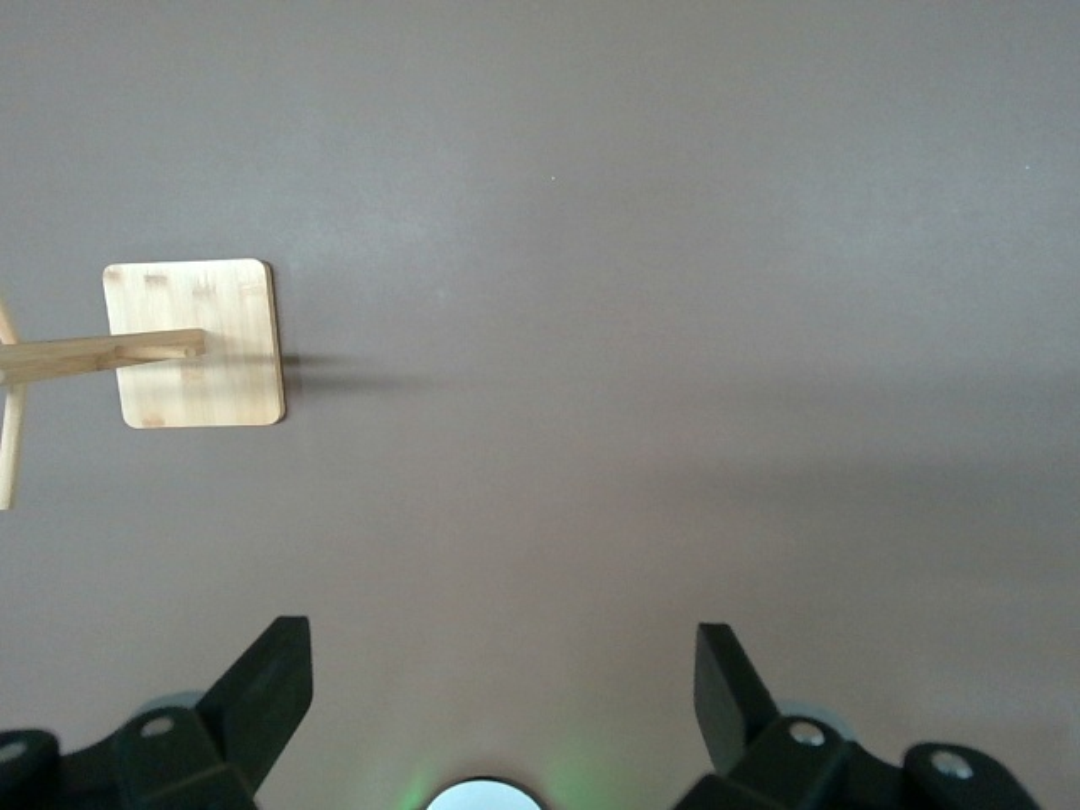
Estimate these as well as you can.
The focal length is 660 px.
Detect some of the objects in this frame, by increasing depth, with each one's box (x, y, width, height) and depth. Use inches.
wooden mug holder: [0, 258, 285, 252]; 23.2 in
white round object: [776, 699, 81, 42]; 27.3 in

